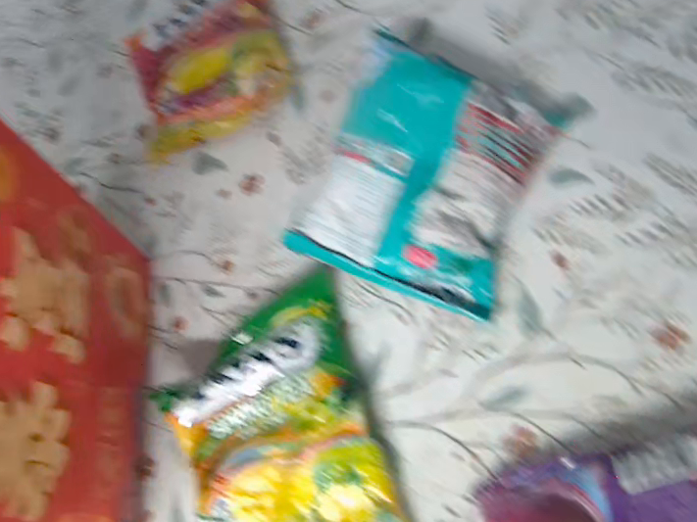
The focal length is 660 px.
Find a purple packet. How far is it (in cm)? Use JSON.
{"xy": [630, 507], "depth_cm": 28.7}
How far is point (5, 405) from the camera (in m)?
0.32
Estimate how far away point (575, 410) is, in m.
0.35
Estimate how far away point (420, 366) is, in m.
0.39
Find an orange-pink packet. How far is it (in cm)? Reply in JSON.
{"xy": [207, 75], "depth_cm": 49.9}
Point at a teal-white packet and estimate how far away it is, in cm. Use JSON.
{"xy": [428, 168], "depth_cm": 39.6}
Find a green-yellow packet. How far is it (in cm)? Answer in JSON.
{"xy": [291, 465], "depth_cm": 37.3}
